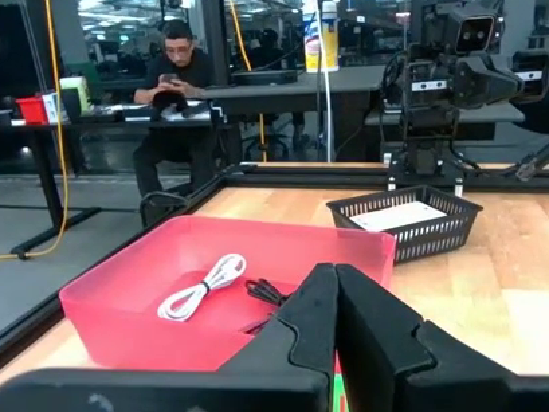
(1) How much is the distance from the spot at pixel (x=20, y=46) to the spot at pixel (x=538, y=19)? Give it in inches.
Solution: Somewhere around 161.8 inches.
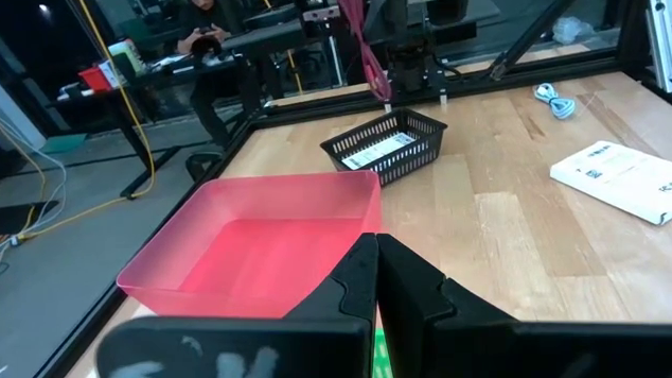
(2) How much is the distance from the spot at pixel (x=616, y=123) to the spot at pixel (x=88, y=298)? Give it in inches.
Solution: Somewhere around 85.3 inches.
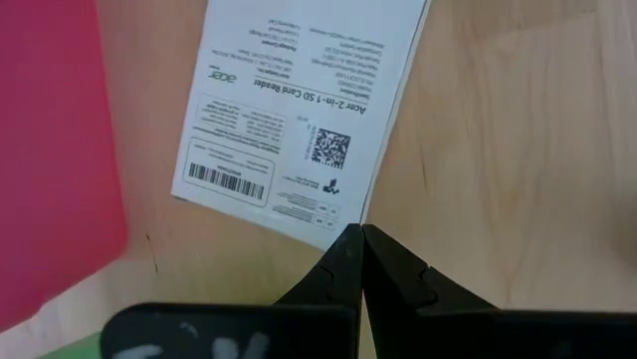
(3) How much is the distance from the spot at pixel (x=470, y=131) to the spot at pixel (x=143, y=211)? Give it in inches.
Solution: Somewhere around 6.3 inches.
